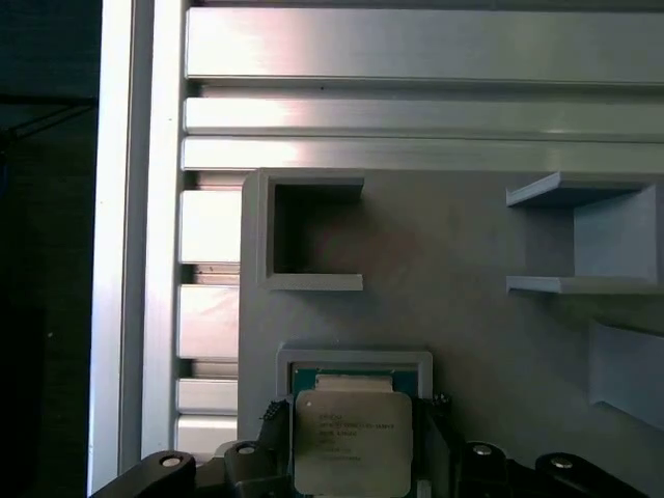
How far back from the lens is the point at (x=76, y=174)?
40.5 inches.
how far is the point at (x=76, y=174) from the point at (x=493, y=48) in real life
44.0 inches.
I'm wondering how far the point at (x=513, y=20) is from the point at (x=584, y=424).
6.7 inches.
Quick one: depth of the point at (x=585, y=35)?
6.8 inches.
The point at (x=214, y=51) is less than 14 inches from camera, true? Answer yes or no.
Yes.
